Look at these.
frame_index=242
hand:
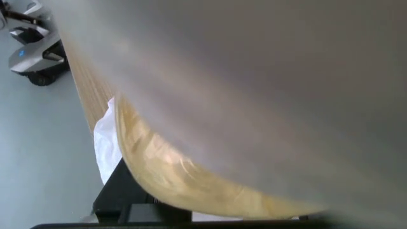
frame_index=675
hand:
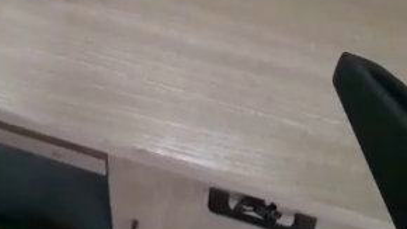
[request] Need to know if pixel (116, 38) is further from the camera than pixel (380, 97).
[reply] yes
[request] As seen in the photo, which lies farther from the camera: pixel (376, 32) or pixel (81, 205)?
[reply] It would be pixel (81, 205).
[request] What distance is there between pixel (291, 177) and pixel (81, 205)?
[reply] My estimate is 711 mm.
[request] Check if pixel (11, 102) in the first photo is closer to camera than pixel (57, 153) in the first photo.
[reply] no
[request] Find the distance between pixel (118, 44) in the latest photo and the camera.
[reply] Estimated at 420 mm.
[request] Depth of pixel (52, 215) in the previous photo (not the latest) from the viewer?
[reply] Around 1010 mm.
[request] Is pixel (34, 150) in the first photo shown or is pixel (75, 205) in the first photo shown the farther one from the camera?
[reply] It would be pixel (34, 150) in the first photo shown.
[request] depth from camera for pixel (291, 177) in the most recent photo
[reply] It's 404 mm away.
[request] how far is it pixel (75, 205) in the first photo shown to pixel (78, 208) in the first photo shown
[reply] Best guess: 23 mm.
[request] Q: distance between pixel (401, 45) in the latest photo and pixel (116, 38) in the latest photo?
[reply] Just about 275 mm.
